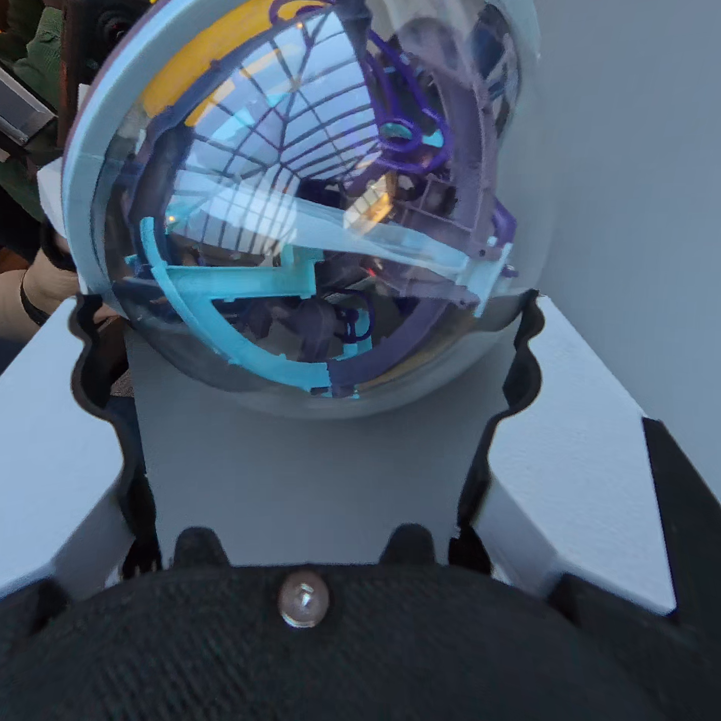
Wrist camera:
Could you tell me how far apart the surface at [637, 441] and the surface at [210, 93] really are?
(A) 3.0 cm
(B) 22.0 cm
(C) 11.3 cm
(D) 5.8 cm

C

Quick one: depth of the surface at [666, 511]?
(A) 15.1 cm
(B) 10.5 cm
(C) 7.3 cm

C

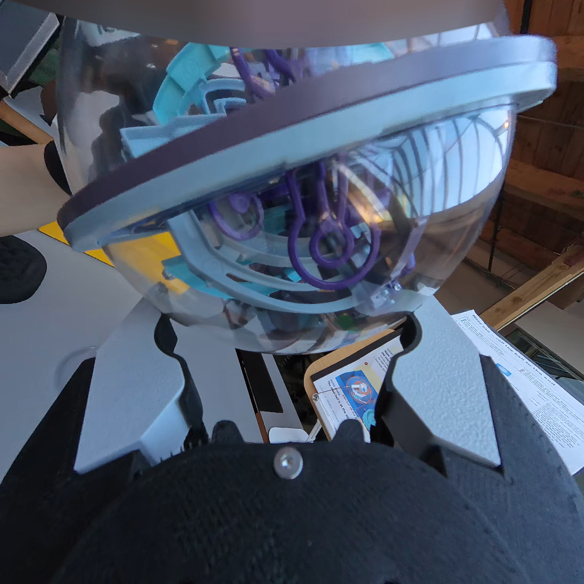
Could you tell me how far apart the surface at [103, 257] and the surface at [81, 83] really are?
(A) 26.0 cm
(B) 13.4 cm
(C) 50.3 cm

C

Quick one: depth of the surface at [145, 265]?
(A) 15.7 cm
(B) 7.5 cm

B

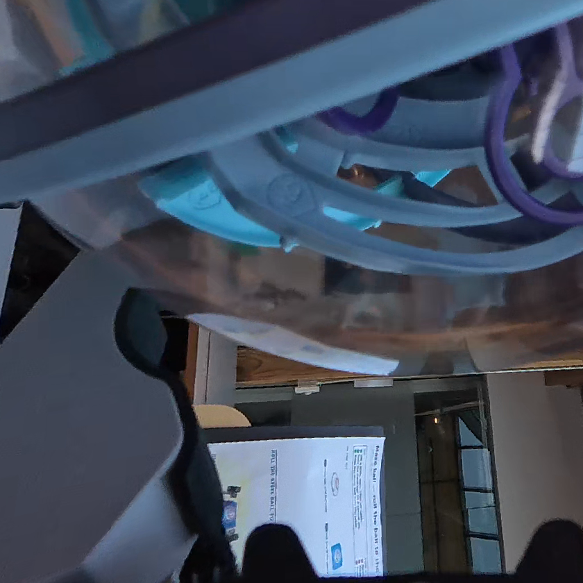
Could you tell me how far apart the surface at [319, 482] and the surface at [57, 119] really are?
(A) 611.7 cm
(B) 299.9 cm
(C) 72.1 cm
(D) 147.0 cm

C

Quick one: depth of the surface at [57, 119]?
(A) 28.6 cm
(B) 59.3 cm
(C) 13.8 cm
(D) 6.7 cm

D

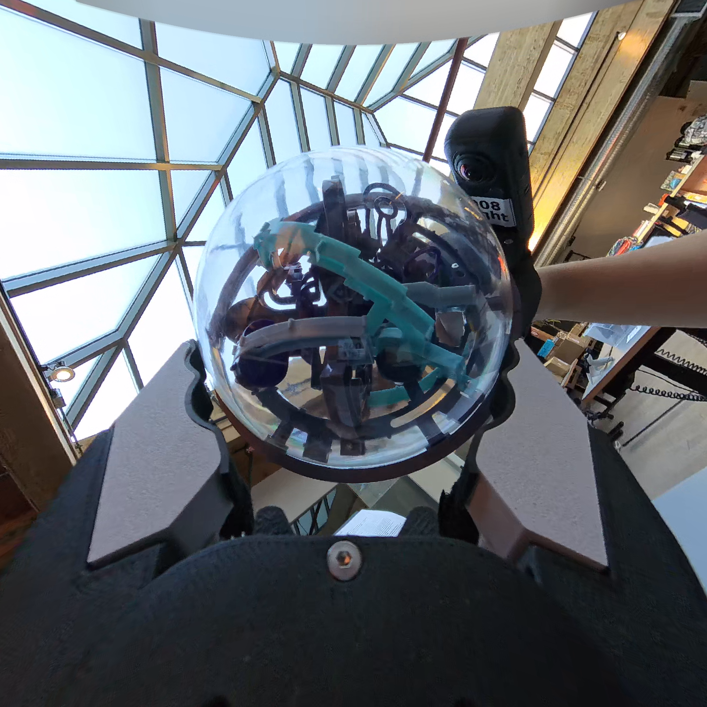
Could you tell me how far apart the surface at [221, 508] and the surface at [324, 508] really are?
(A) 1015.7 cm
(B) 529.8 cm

B

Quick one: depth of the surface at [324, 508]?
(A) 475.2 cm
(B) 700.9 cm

A

